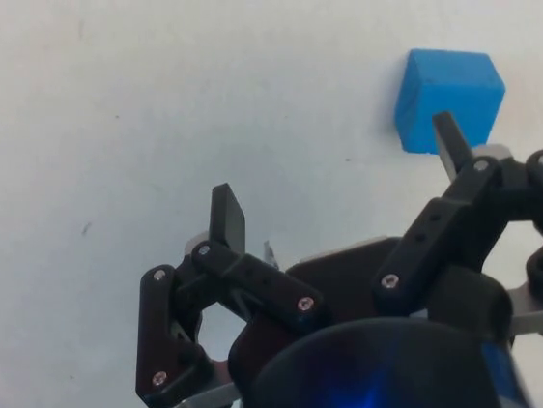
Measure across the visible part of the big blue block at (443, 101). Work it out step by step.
Real size ≈ 6.4 cm
Endpoints: (398, 99), (499, 105)
Apparent size = √((499 - 398)² + (105 - 99)²) = 101 px
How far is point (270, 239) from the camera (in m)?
0.485
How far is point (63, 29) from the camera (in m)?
0.386
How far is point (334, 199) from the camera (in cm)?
45.6
